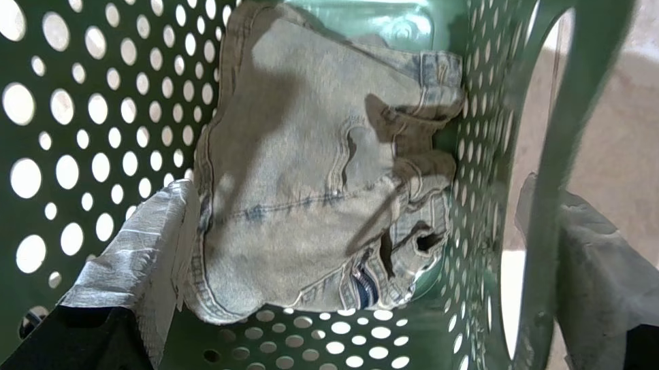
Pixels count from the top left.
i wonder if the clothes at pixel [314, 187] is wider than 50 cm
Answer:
nope
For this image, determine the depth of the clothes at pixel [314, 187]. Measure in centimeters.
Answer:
36.0 cm
